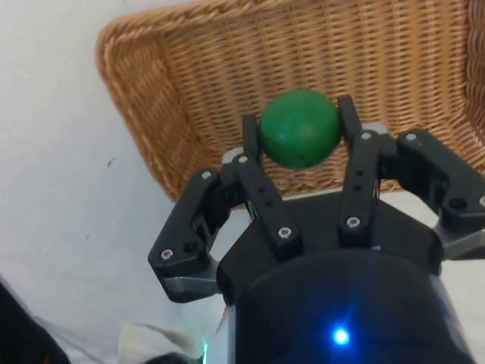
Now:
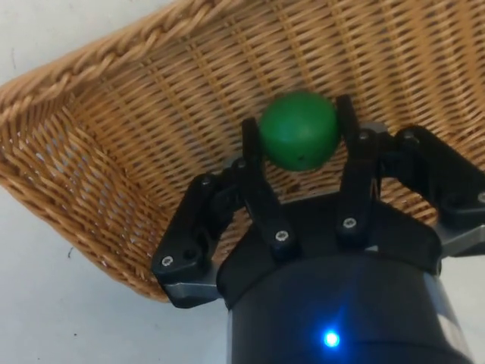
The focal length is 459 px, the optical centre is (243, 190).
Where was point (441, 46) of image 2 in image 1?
[426, 59]
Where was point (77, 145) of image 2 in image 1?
[156, 72]
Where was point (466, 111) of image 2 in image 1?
[433, 110]
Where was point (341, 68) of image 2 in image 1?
[356, 59]
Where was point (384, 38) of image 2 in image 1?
[390, 44]
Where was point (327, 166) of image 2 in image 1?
hidden
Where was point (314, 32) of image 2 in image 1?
[345, 29]
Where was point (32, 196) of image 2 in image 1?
[124, 99]
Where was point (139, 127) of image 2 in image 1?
[203, 69]
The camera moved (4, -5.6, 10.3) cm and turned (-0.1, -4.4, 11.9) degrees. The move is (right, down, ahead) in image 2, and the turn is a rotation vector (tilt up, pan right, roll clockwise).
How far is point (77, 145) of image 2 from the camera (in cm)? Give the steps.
Match in image 1: (156, 72)
Lens distortion: small
With the camera's turn undone = (156, 72) rotated by (0.1, 4.4, -11.9) degrees = (170, 89)
Parallax in x = 170 - 77 = 93 px
Pixels from centre = 170 - 243 = -73 px
Depth = (focal length × move right - pixels from centre × move ahead) / parallax = (459 × 4 - (-73) × 10.3) / 93 = (1836 - (-751.9)) / 93 = 2587.9 / 93 = 27.8 cm
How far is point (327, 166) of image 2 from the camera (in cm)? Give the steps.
Match in image 1: hidden, so can't triangulate
Estimated depth ≈ 31.1 cm
